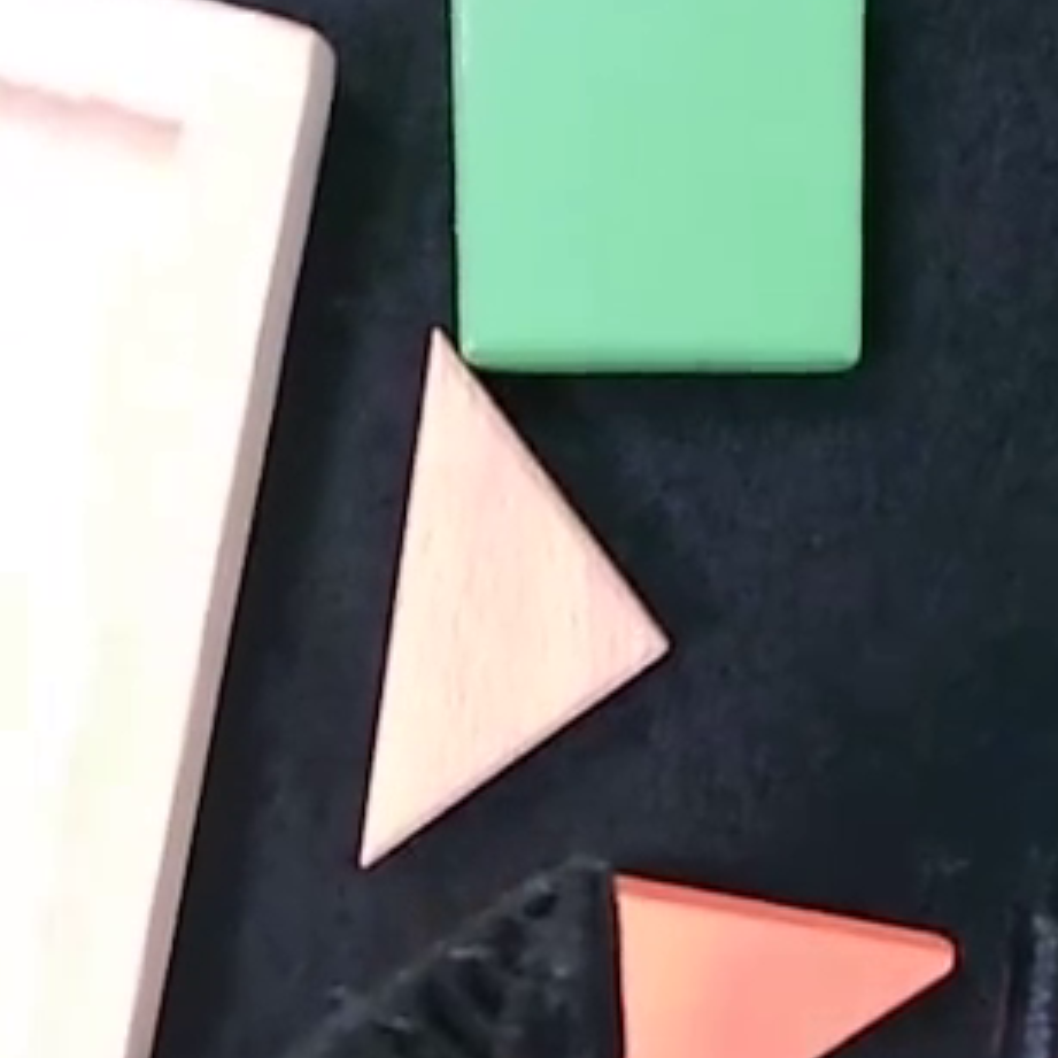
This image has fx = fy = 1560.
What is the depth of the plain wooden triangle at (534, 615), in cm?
14.3
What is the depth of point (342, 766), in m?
0.151
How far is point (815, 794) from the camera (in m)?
0.154
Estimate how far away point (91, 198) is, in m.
0.141
